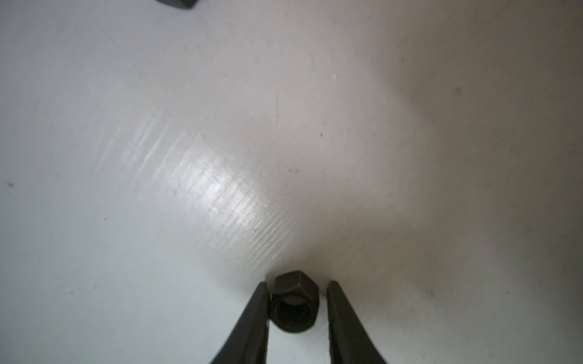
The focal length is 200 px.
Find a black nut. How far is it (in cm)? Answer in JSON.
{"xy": [294, 306], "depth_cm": 9.2}
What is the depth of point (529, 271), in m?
0.092
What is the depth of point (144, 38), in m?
0.075
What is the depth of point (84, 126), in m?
0.082
